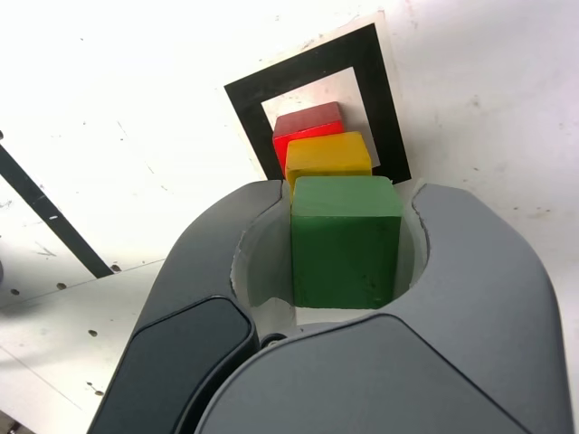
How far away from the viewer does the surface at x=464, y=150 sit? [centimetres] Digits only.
24.0
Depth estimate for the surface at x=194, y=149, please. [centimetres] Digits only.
24.9
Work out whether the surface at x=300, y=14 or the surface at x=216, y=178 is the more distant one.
surface at x=216, y=178
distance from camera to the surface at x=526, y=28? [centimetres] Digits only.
19.9
